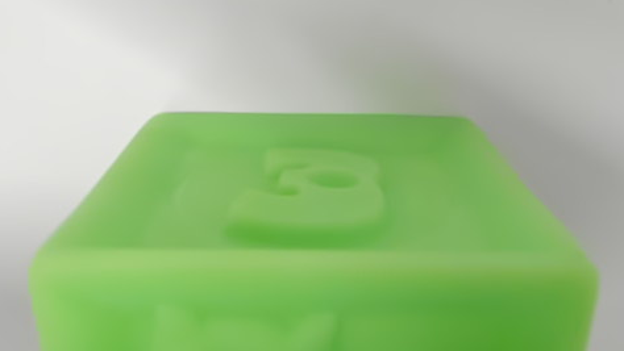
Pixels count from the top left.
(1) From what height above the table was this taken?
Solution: The lens's height over the table is 106 mm.
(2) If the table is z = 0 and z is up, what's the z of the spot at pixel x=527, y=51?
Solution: Measured up from the table, the spot at pixel x=527, y=51 is at 0 mm.
